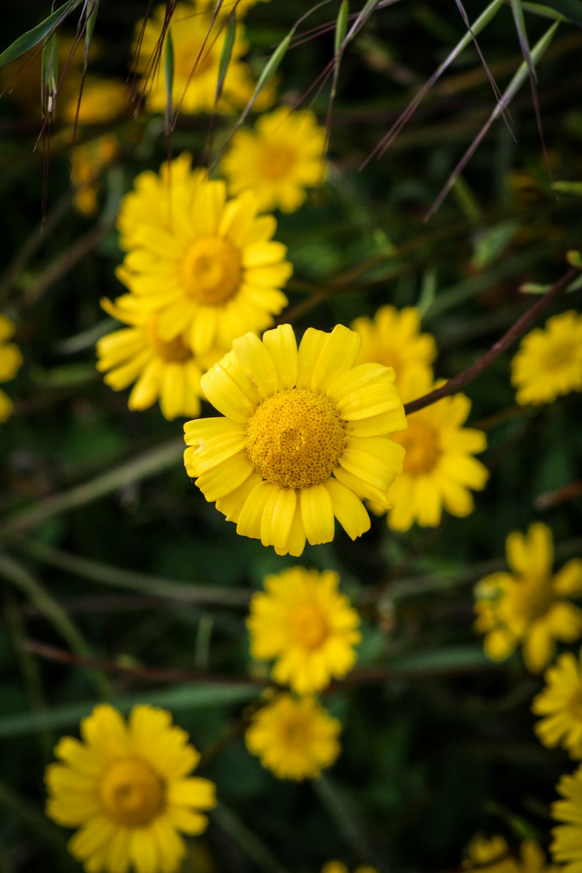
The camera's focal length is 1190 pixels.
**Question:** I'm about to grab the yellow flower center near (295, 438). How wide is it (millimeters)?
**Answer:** 19 millimeters.

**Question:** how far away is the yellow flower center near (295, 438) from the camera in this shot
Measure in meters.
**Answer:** 0.224 meters.

